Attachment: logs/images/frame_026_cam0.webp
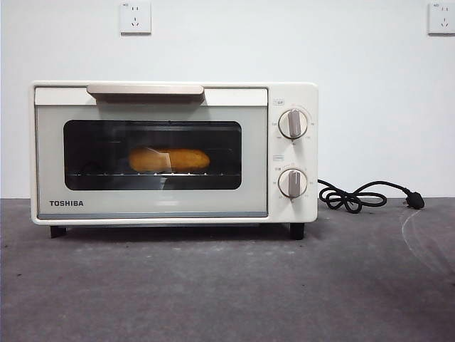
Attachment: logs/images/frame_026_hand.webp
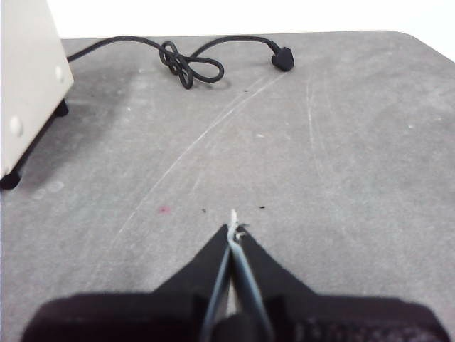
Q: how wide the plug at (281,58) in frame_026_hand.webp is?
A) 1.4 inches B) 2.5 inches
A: A)
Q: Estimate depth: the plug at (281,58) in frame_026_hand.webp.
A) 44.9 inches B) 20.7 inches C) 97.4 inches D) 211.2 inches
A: B)
